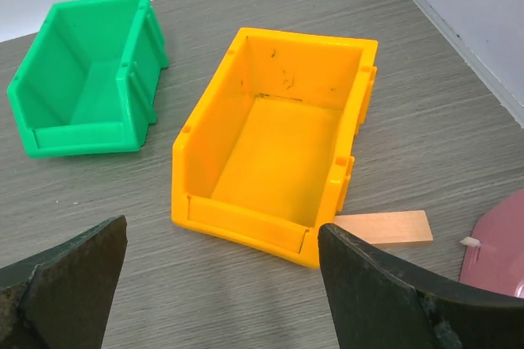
Input: To put the small wooden block seen at x=386, y=227 dead centre, is aiming the camera a bit more to the left the correct fix?
Output: no
Input: Would moving the gripper right in the camera's view bring it closer to the small wooden block seen at x=386, y=227?
Output: yes
